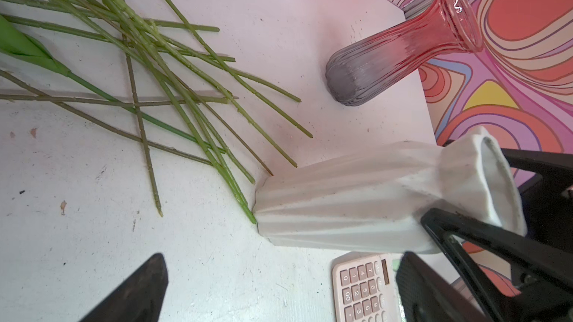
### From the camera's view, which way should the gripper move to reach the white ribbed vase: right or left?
Right

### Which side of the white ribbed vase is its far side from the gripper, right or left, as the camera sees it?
Right

